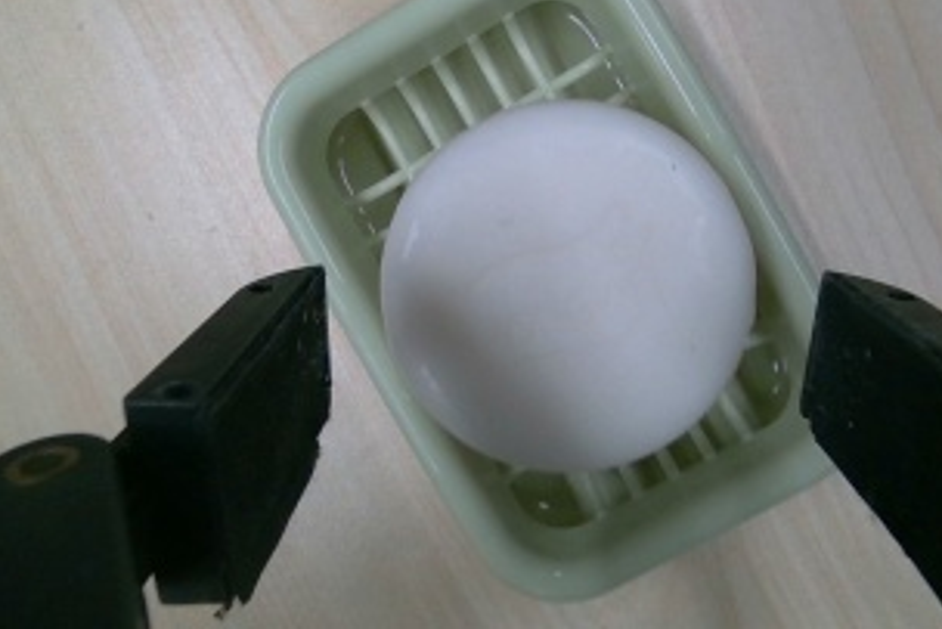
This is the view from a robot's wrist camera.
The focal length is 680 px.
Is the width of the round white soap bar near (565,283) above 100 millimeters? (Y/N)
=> N
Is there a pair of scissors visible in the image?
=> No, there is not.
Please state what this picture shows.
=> The picture shows a round white bar, resembling soap, resting in a pale green slatted dish between two dark gripper fingers.
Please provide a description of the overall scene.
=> A smooth, round white object that looks like a bar of soap sits in a pale green, rounded rectangular dish with a slatted base. The dish rests at an angle on a light surface with a wood-grain pattern. Dark gripper fingers extend into view from the left and right sides.
